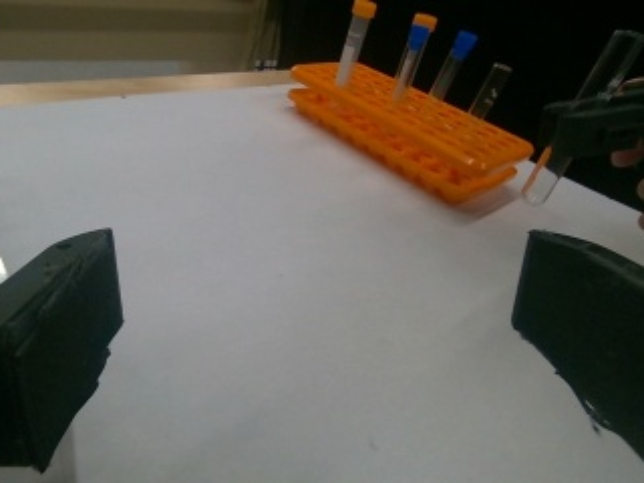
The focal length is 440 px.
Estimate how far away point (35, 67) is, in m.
1.54
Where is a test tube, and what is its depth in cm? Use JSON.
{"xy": [423, 23], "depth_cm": 40.5}
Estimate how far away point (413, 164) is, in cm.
40.8
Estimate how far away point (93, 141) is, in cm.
35.9
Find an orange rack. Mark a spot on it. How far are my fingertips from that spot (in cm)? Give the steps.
Where the fingertips would meet: pixel (308, 270), depth ≈ 11.4 cm
Orange rack: pixel (451, 151), depth ≈ 37.8 cm
Ahead = object depth - fingertip depth = 37.8 - 11.4 = 26.4 cm
Right of the fingertips ≈ 14.7 cm
Down from the fingertips ≈ -8.5 cm
Total distance = √(ahead² + right² + down²) = √(26.4² + 14.7² + (-8.5)²) = 31.4 cm
